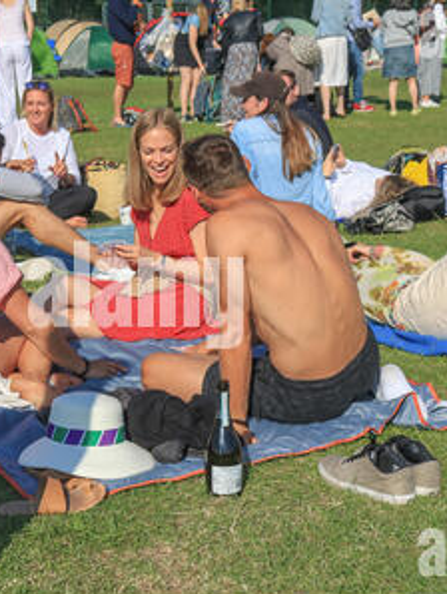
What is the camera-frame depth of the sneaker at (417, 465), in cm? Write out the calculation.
Edge pixels: (404, 435), (434, 494)
Actual span across the view ≈ 27.9 cm
Apparent span = sqrt((434 - 404)^2 + (494 - 435)^2) = 66 px
Focal length ≈ 920 px
Depth = focal length * actual span / apparent span = 920 * 27.9 / 66 = 388.9 cm
